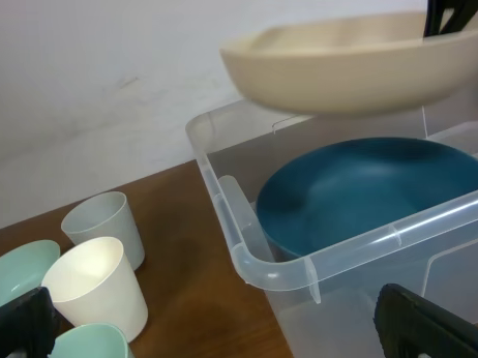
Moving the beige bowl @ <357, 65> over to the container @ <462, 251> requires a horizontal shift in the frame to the right.
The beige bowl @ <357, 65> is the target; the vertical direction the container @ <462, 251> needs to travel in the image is up.
